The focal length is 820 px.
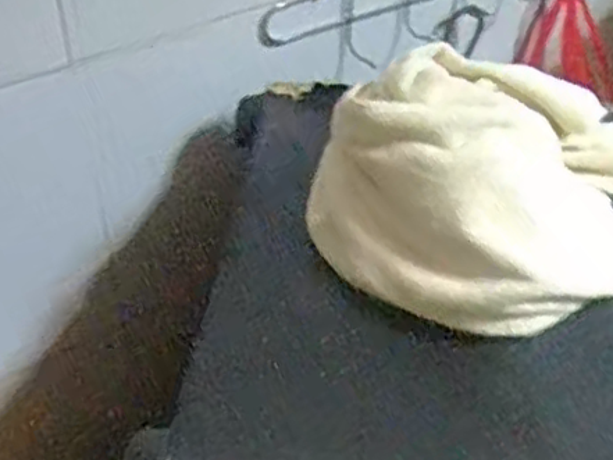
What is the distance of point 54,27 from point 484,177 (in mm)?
262

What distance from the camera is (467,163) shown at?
398 mm

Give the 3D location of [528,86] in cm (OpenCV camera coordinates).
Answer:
(12.8, -8.2, 46.5)

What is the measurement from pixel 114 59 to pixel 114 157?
0.123 meters

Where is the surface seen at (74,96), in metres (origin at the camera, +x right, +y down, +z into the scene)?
(-0.160, -0.092, 0.561)

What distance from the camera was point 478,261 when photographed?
1.333 feet

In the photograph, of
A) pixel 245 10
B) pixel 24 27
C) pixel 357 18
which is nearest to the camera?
pixel 24 27

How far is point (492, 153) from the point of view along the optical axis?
40.0cm

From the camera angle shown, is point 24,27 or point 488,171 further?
point 24,27

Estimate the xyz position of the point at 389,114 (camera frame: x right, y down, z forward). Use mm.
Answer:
(42, -58, 409)

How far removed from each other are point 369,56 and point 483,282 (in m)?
0.324

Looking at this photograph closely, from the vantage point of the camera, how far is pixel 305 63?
0.650 meters

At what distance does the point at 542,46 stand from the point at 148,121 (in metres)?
0.396

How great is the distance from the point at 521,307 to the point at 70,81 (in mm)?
327

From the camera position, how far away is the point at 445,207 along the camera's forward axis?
0.401 meters

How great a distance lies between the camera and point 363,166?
0.424 m

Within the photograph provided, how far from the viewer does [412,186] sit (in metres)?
0.403

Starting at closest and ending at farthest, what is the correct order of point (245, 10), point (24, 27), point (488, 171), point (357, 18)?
point (488, 171) → point (24, 27) → point (245, 10) → point (357, 18)

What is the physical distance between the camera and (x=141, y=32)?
1.746 ft

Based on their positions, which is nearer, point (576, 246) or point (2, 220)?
point (576, 246)

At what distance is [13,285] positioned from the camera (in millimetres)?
726

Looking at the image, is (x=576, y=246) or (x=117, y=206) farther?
(x=117, y=206)

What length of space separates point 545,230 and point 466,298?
5.4cm
